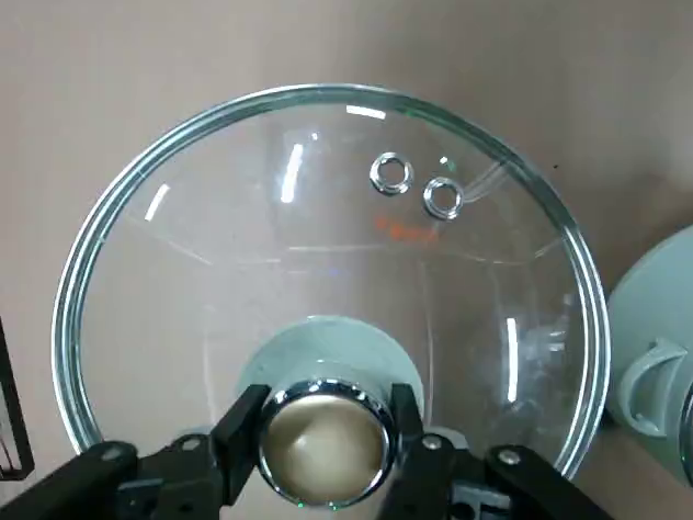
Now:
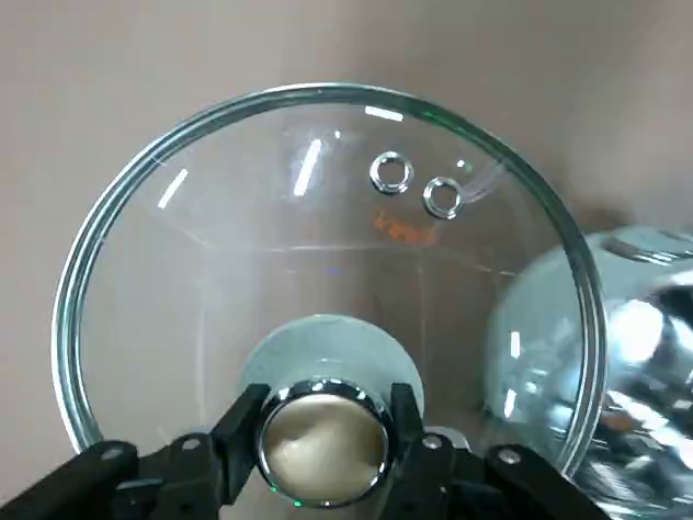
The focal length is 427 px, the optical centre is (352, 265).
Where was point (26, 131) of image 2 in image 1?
hidden
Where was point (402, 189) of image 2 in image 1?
moved
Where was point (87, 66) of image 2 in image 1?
[179, 101]
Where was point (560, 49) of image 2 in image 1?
[673, 24]
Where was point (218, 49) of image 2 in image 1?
[308, 69]
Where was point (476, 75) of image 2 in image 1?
[578, 64]
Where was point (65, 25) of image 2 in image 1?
[157, 64]
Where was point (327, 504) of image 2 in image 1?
moved
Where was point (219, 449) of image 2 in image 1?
on the gripper
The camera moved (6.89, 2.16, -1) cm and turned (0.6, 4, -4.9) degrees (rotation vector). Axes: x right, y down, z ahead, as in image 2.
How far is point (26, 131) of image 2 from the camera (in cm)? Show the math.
In image 1: hidden, so can't triangulate
Depth by eye ≈ 37.8 cm
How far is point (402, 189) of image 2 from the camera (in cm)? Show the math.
In image 1: it moved, so can't triangulate
Depth by eye ≈ 24.6 cm
